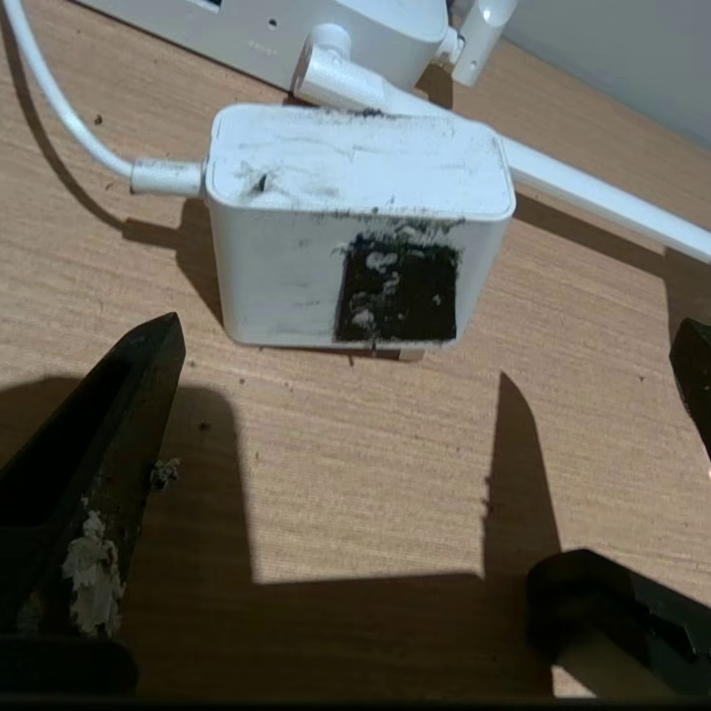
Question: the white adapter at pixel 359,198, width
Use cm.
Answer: 5.3 cm.

